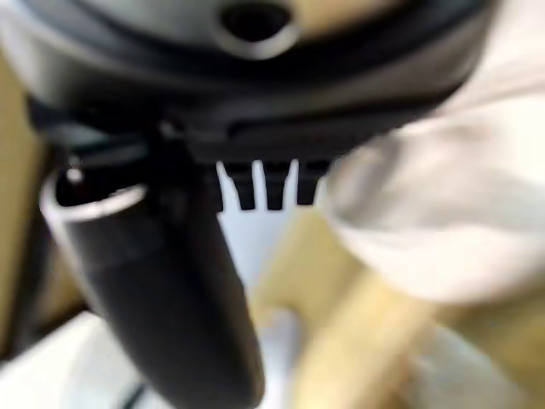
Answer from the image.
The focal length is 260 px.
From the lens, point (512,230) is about 3.4 in away.
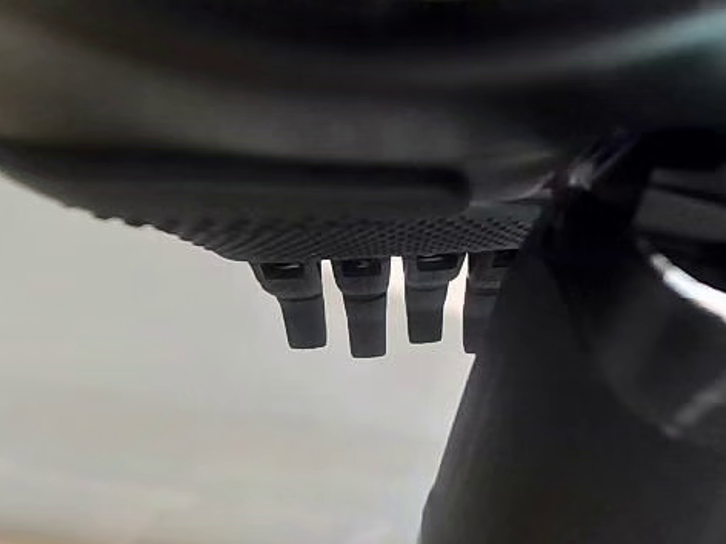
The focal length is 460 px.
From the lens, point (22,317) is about 7.3 in away.
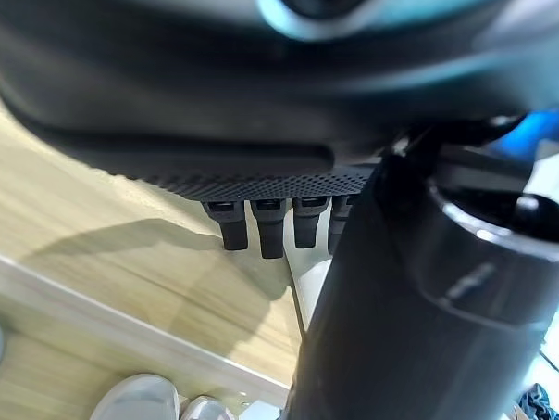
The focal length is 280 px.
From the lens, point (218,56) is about 1.7 in away.
